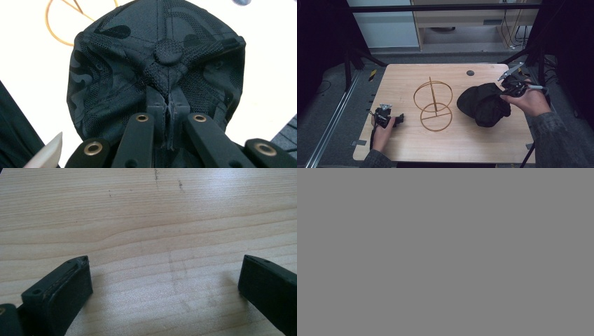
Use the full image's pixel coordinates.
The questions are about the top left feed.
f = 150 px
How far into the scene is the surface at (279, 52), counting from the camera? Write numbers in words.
thirty-three centimetres
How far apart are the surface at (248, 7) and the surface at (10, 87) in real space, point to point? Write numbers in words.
fifty-five centimetres
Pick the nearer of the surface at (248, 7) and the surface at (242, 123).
the surface at (242, 123)
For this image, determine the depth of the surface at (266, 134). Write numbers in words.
thirty centimetres
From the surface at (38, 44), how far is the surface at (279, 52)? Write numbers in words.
fifty-three centimetres
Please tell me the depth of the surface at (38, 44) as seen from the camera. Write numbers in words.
thirty-three centimetres
